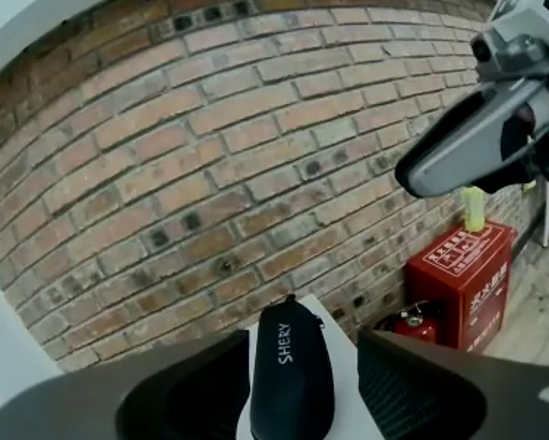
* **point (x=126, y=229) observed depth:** 16.6 inches.
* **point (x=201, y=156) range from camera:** 17.1 inches.
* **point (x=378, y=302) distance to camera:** 23.9 inches.
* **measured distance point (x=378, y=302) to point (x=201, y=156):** 24.7 inches.
